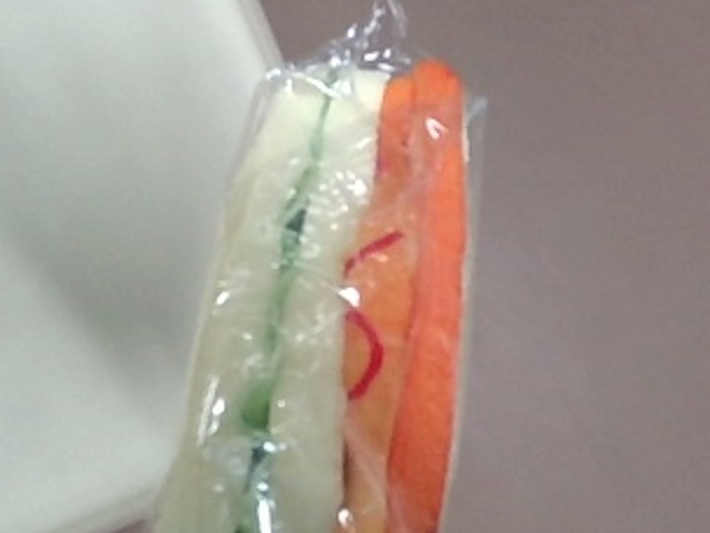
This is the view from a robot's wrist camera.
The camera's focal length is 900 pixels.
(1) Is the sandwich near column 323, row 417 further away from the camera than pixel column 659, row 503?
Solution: No.
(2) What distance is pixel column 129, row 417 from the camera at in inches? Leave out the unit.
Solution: 17.5
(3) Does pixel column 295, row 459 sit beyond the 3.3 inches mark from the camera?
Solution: Yes.
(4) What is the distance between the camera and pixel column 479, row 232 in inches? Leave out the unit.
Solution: 18.0
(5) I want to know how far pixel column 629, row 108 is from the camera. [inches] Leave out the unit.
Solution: 18.1
